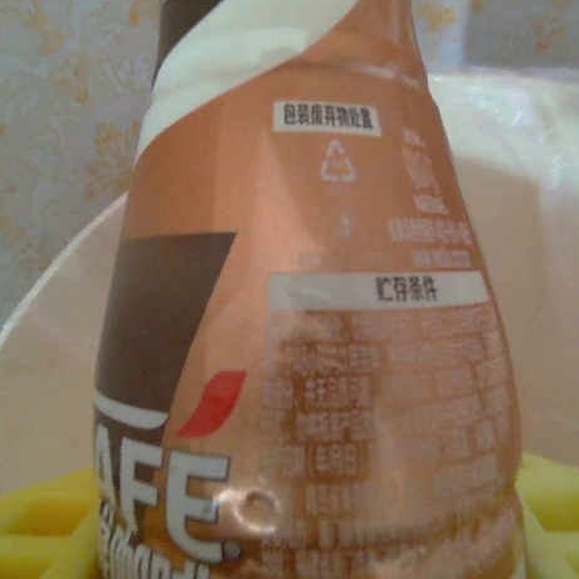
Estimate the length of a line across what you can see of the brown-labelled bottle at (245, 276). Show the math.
Actual span ≈ 5.2 cm
Edges: (112, 276), (489, 276)
Span in pixels = 489 - 112 = 377 px
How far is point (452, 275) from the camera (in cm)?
6.5
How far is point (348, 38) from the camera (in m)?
0.07
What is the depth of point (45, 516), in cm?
7.2
